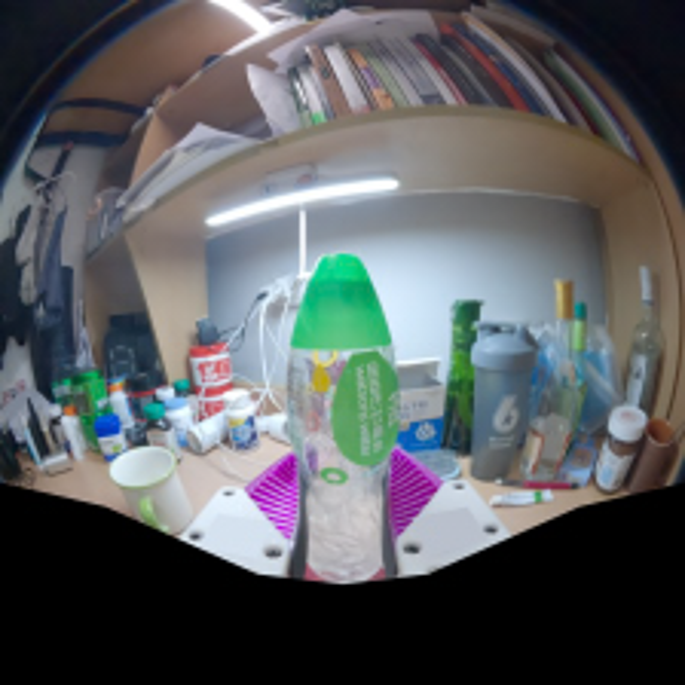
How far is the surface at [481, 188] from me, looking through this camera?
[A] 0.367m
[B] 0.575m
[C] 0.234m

A

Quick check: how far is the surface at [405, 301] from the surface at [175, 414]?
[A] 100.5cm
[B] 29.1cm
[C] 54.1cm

C

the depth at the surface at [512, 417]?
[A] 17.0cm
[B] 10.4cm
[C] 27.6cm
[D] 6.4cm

C

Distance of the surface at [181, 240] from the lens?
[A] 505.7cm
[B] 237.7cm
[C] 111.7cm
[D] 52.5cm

D

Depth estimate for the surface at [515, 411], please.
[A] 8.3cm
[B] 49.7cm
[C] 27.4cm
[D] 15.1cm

C

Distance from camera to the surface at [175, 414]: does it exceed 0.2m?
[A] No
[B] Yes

B

